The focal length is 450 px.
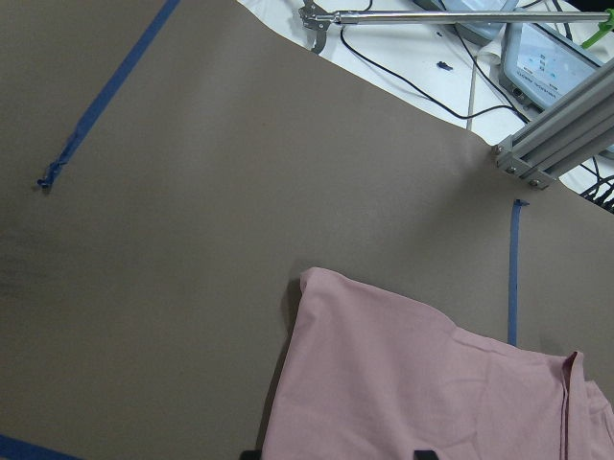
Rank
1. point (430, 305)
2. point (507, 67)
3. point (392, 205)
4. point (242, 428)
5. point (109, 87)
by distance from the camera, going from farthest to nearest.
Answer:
point (507, 67)
point (392, 205)
point (430, 305)
point (109, 87)
point (242, 428)

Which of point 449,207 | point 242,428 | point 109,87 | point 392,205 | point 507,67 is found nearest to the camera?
point 242,428

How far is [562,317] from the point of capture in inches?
17.11

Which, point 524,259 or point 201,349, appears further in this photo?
point 524,259

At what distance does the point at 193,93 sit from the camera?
37.3 cm

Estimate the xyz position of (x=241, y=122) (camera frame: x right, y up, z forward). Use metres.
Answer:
(-0.056, 0.094, 0.380)

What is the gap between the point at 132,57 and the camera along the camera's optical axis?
1.197 ft

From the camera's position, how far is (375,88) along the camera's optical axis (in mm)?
461

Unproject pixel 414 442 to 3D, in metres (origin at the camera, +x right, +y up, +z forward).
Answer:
(0.077, -0.151, 0.320)

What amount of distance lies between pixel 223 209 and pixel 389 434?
0.204 metres

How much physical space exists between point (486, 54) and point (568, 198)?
357 millimetres

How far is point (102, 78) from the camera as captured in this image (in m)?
0.346

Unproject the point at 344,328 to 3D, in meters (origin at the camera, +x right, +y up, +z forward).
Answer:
(0.028, -0.072, 0.336)

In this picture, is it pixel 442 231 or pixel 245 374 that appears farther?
pixel 442 231

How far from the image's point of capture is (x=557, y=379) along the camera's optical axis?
0.401 metres

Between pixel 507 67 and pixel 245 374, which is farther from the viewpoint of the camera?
pixel 507 67

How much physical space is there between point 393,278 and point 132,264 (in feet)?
0.671

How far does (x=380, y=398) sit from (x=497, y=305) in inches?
6.09

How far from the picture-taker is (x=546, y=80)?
741 mm

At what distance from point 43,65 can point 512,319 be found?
0.441m

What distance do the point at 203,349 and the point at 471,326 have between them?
22.8 cm

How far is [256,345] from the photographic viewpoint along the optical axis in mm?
307

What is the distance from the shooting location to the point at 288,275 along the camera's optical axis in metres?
0.338
